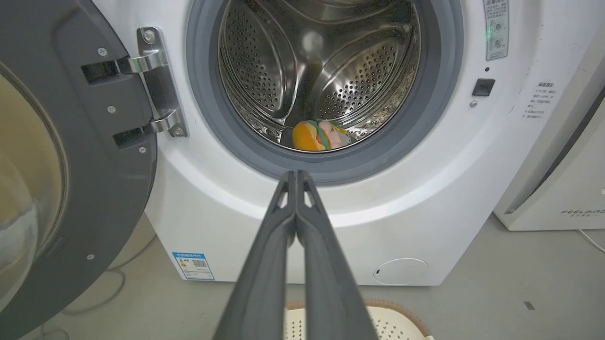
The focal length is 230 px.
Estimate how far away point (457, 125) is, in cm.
31.9
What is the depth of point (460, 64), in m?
0.272
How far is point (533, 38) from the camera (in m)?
0.240
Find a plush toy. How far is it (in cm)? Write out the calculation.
Position in the image: (320, 136)
Edges: (292, 135), (348, 135)
Size in the image = 348 − 292 = 56 px
Real size ≈ 13.4 cm
Depth = focal length × real size ÷ size in the image = 230 × 13.4 ÷ 56 = 55.0 cm
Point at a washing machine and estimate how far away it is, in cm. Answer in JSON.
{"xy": [162, 91], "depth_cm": 29.9}
